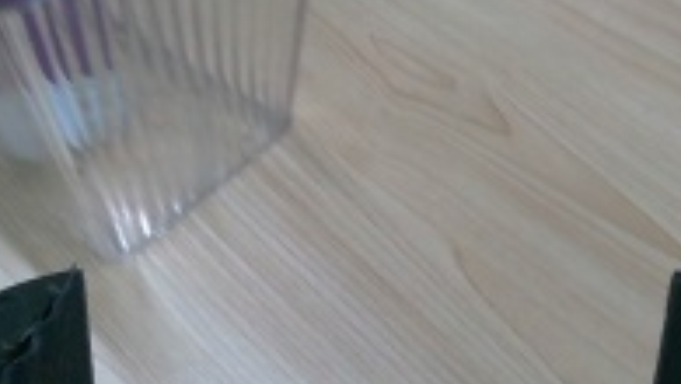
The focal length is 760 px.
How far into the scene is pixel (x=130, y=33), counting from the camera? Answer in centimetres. 16.2 centimetres
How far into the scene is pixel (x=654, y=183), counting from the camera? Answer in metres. 0.255 metres
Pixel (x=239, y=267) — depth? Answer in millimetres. 226 millimetres
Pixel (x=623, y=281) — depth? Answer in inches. 9.2 inches
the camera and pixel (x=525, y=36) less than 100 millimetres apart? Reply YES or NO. NO
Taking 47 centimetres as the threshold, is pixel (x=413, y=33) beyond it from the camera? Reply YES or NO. NO
